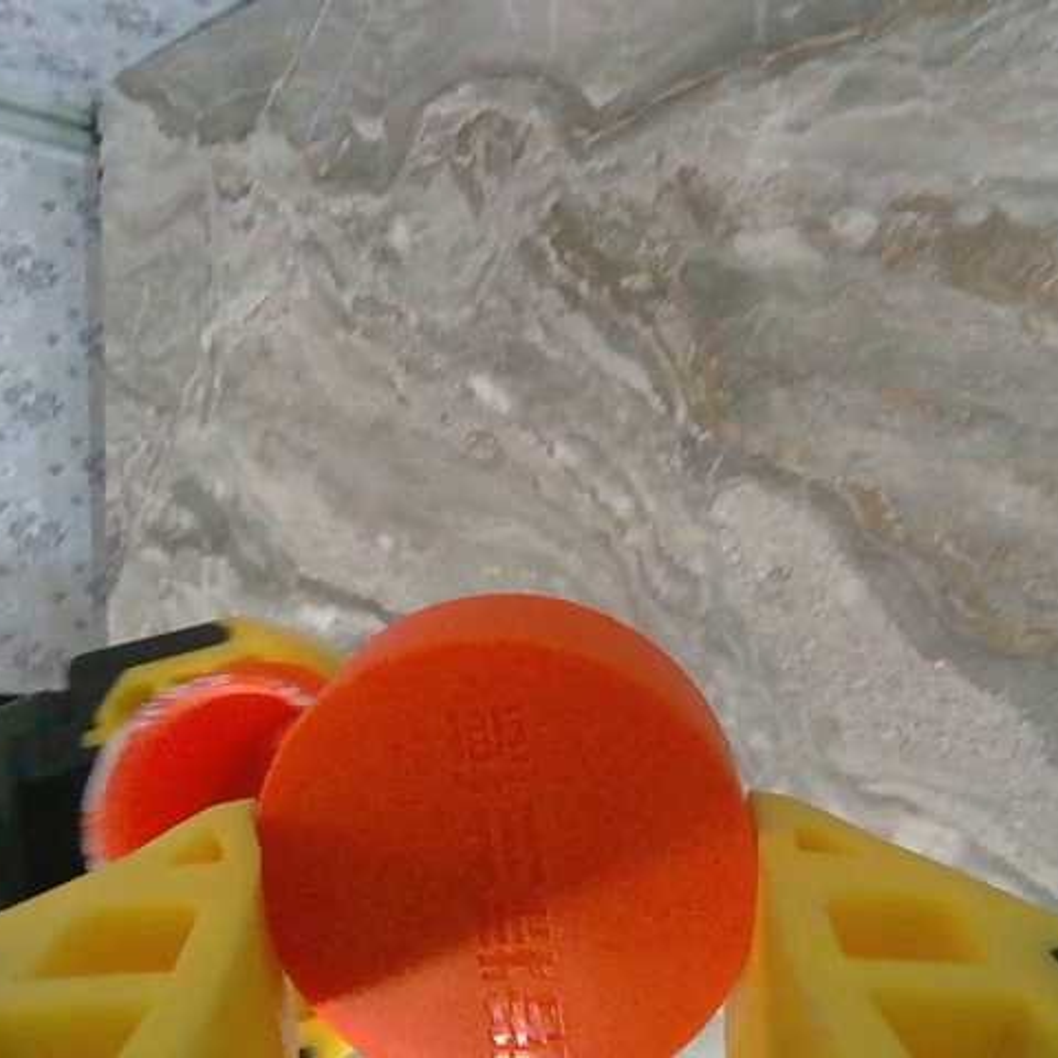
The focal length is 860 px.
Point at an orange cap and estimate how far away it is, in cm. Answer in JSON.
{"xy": [510, 849], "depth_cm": 7.8}
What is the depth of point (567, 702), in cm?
7.6
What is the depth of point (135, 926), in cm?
7.1
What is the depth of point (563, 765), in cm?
7.7
